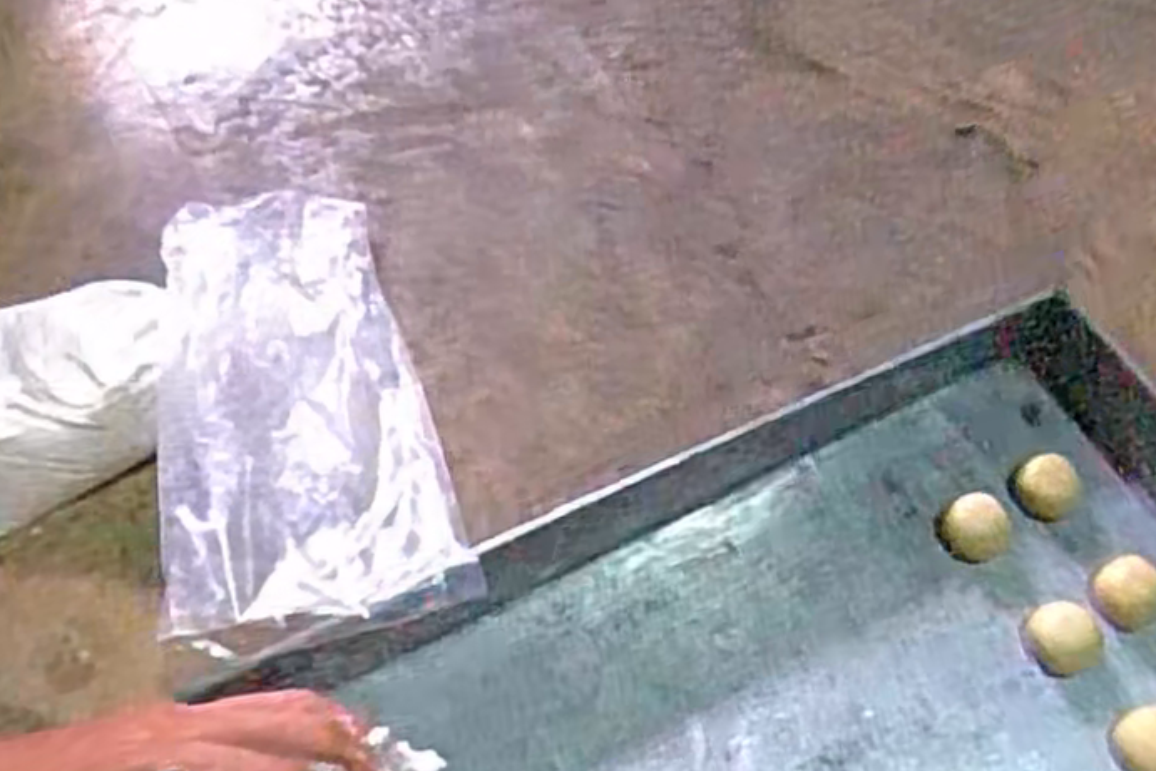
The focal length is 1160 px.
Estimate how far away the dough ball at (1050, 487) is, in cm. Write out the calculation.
Endpoints: (1011, 487), (1081, 487)
Real size ≈ 3.2 cm
Apparent size = 1081 - 1011 = 70 px
Distance = focal length * real size / apparent size = 1160 * 3.2 / 70 = 53.0 cm
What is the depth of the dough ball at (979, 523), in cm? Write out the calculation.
Endpoints: (937, 528), (1011, 528)
Real size ≈ 3.2 cm
Apparent size = 1011 - 937 = 74 px
Distance = focal length * real size / apparent size = 1160 * 3.2 / 74 = 50.2 cm
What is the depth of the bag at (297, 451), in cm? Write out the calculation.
Endpoints: (302, 190), (302, 640)
Real size ≈ 20.0 cm
Apparent size = 640 - 190 = 450 px
Distance = focal length * real size / apparent size = 1160 * 20.0 / 450 = 51.6 cm
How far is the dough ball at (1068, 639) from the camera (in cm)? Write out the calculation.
Endpoints: (1023, 639), (1104, 639)
Real size ≈ 3.5 cm
Apparent size = 1104 - 1023 = 81 px
Distance = focal length * real size / apparent size = 1160 * 3.5 / 81 = 50.1 cm
